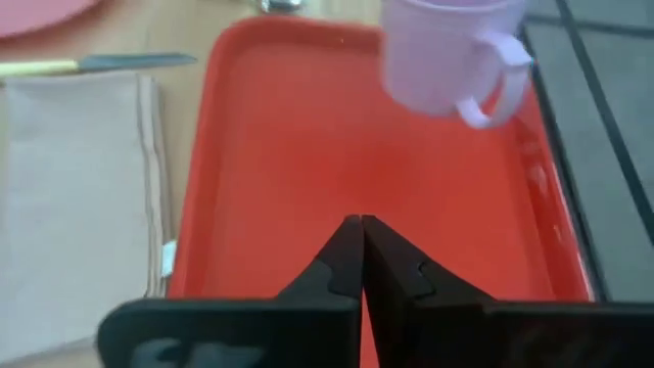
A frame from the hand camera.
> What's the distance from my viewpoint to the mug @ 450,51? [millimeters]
194 mm
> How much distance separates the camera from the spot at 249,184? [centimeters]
30.4 cm
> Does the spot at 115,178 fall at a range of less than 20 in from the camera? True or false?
True
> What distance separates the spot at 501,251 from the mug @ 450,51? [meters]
0.210 m
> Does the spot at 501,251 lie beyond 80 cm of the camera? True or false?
False
